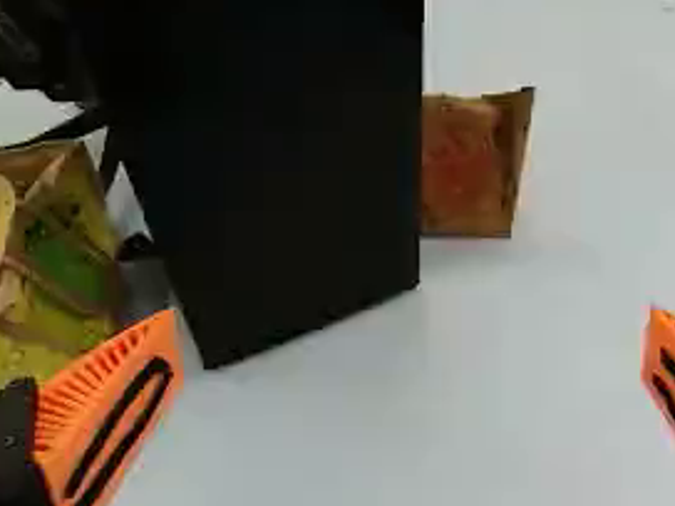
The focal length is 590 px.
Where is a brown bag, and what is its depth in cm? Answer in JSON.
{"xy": [477, 162], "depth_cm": 129.1}
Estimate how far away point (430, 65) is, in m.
1.990
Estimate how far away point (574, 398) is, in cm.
107.7
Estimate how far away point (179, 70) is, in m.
0.741
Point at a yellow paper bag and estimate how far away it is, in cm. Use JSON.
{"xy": [35, 271], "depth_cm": 100.3}
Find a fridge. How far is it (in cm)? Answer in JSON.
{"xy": [249, 122], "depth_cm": 82.8}
